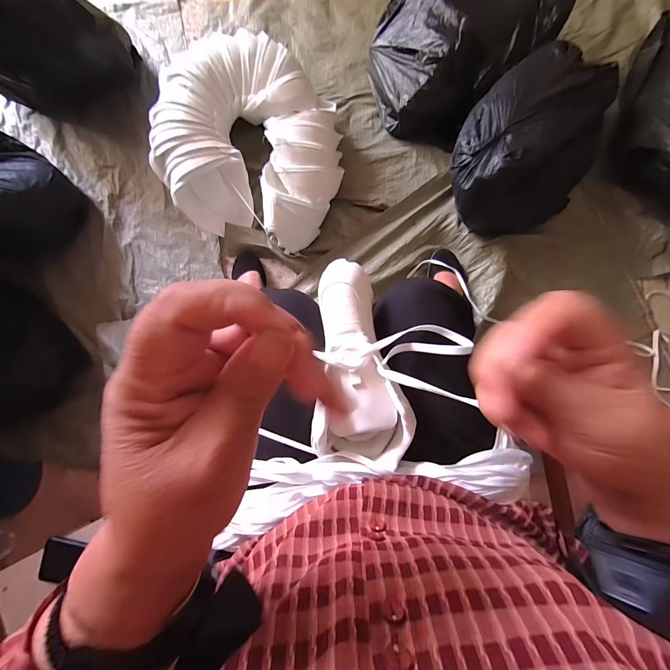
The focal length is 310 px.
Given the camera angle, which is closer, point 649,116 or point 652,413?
point 652,413

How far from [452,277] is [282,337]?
0.75 meters

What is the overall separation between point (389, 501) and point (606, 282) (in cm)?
100.9

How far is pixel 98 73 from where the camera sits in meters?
0.85

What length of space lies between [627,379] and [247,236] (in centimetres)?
83.1

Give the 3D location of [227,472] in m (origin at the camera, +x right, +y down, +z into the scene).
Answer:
(-0.041, 0.052, 0.118)

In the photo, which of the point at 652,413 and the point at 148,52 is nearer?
the point at 652,413

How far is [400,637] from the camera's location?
16.2cm

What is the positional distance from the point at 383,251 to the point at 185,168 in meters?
0.54

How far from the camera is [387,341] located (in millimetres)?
327

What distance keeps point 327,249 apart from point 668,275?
94.8 cm

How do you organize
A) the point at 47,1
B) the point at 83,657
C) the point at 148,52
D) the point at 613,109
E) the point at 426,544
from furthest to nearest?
1. the point at 148,52
2. the point at 613,109
3. the point at 47,1
4. the point at 426,544
5. the point at 83,657

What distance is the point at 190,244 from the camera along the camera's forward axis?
87.5cm

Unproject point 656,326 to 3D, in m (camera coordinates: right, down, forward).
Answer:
(0.876, -0.024, 0.842)

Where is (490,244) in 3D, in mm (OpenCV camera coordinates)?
(405, -236, 807)

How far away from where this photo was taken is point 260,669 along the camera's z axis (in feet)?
0.50

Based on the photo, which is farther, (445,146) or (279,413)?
(445,146)

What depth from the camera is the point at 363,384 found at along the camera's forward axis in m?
0.32

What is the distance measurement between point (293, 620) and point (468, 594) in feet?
0.34

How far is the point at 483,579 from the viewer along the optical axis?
0.622ft

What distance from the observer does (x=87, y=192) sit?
892 millimetres

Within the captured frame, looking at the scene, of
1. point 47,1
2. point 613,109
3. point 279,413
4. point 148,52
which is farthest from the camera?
point 148,52

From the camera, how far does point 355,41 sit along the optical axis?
36.49 inches
